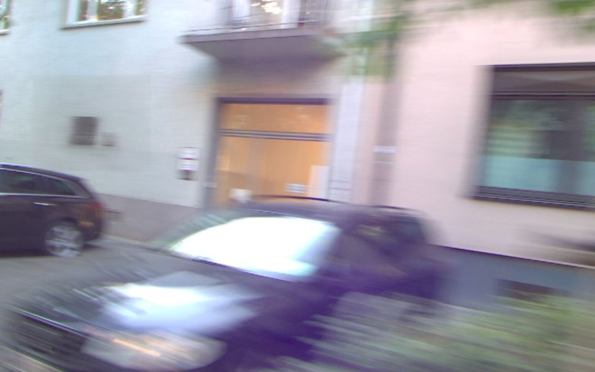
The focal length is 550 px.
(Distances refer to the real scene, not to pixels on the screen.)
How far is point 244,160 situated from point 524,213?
260 inches

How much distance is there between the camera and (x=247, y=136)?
11.3 meters

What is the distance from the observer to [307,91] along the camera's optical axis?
1019cm

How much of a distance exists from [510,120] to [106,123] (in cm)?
986

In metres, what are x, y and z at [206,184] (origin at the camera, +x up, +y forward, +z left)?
(0.02, 11.41, 1.86)

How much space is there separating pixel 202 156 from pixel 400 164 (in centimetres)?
443

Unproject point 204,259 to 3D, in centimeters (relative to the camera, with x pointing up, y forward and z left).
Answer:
(-55, 433, 73)

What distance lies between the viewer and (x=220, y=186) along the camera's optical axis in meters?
11.6

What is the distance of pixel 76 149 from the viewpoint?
1641 cm

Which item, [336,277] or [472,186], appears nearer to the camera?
[336,277]

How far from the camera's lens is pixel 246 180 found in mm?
12638

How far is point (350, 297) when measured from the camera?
424cm

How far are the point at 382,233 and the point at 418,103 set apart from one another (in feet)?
14.0

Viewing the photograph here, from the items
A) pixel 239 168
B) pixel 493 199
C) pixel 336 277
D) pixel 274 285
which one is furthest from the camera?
pixel 239 168

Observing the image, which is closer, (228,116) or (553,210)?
(553,210)

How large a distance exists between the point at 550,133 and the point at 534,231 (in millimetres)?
5662

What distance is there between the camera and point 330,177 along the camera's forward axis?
9750 millimetres

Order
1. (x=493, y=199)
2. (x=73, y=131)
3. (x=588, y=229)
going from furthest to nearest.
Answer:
(x=73, y=131), (x=493, y=199), (x=588, y=229)

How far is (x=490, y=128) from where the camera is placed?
886cm

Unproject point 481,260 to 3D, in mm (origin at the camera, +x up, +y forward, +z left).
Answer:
(-1066, 8089, -2745)

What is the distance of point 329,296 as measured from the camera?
401 cm

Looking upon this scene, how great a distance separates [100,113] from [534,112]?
411 inches

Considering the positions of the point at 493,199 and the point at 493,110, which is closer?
the point at 493,199
